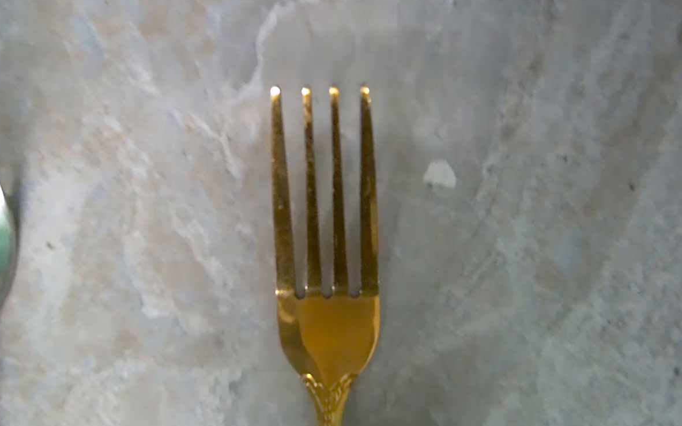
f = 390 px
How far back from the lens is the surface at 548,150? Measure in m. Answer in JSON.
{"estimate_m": 0.097}

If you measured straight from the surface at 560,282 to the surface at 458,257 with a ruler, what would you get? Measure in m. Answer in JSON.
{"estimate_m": 0.026}

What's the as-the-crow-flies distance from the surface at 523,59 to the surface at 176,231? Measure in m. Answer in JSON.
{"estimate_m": 0.091}

